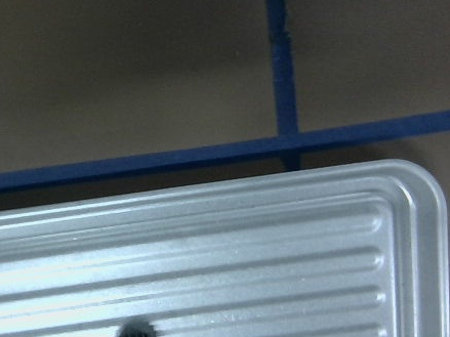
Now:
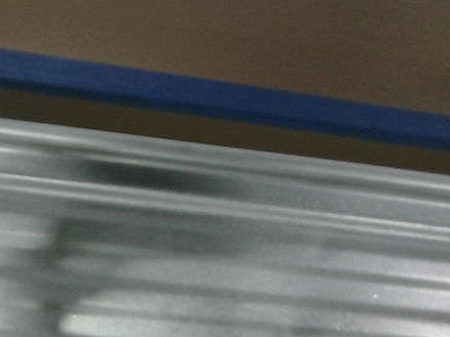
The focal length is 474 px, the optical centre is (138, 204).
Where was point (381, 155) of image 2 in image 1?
[203, 175]
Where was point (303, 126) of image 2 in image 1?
[151, 171]
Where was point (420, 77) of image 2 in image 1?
[209, 126]
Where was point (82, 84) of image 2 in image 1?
[21, 182]
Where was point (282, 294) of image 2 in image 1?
[171, 272]
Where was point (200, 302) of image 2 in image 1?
[123, 289]
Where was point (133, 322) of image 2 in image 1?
[88, 310]
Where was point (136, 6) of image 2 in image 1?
[38, 133]
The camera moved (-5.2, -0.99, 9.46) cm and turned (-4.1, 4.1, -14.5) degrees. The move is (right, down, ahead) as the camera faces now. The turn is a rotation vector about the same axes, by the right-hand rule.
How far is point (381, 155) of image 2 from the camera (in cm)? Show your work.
Match in image 1: (203, 175)
Lens distortion: small
Corrected for the turn = (203, 175) rotated by (4.1, -4.1, 14.5) degrees = (179, 154)
Disparity in x = 179 - 381 = -202 px
Pixels from centre = 179 - 138 = 41 px
Depth = (focal length × move right - pixels from centre × move ahead) / disparity = (474 × (-5.2) - 41 × 9.46) / (-202) = (-2464.8 - 387.86) / (-202) = -2852.66 / (-202) = 14.1 cm
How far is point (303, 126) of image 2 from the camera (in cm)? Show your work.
Match in image 1: (151, 171)
Lens distortion: small
Corrected for the turn = (151, 171) rotated by (4.1, -4.1, 14.5) degrees = (130, 137)
Disparity in x = 130 - 303 = -173 px
Pixels from centre = 130 - 138 = -8 px
Depth = (focal length × move right - pixels from centre × move ahead) / disparity = (474 × (-5.2) - (-8) × 9.46) / (-173) = (-2464.8 - (-75.68)) / (-173) = -2389.12 / (-173) = 13.8 cm
